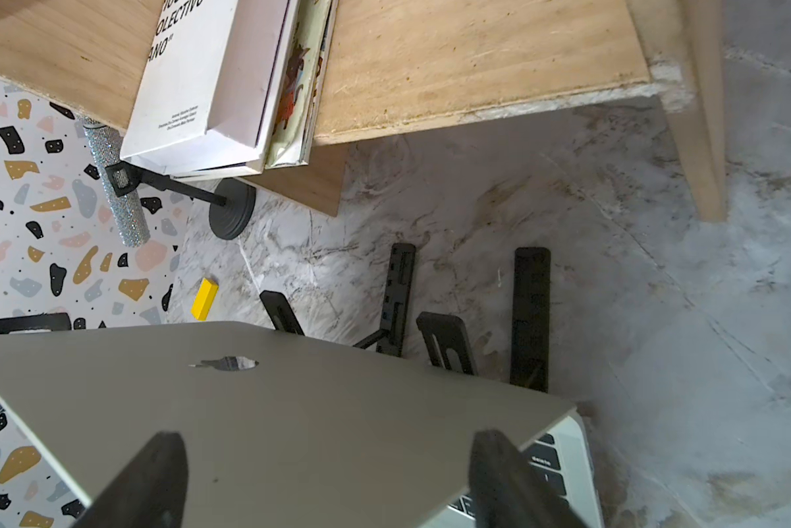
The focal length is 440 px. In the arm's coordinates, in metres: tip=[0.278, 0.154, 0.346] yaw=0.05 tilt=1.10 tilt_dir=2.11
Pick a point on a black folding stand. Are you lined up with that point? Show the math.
Black folding stand: at (530, 314)
Where the gripper would land, going straight down: (590, 441)
Offset right in the image ≈ -0.064 m
Offset up in the image ≈ 0.089 m
Image right, in the arm's axes = (cos(yaw), sin(yaw)) = (cos(0.05), sin(0.05)) = (0.999, 0.050)
Image up, in the arm's axes = (-sin(yaw), cos(yaw)) = (-0.050, 0.999)
Move = offset right · image right + offset up · image up = -0.064 · (0.999, 0.050) + 0.089 · (-0.050, 0.999) = (-0.068, 0.086) m
Goal = tip + move = (0.278, 0.154) + (-0.068, 0.086) = (0.210, 0.240) m
Length of the move = √((-0.068)² + 0.086²) = 0.110 m
Lined up (within 0.02 m)? 0.110 ≥ 0.02, so no
